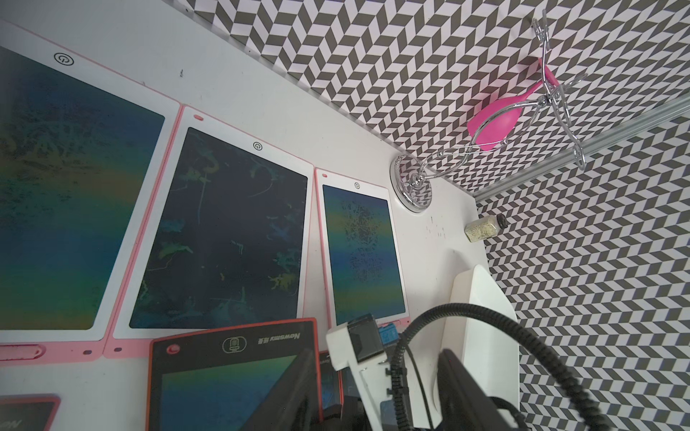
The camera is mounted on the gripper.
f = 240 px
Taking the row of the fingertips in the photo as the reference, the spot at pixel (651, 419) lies below it.
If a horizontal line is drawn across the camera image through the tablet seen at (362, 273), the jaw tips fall below it.
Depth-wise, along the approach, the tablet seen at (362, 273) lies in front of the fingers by 30.6 cm.
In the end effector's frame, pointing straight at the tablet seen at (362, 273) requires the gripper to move down.
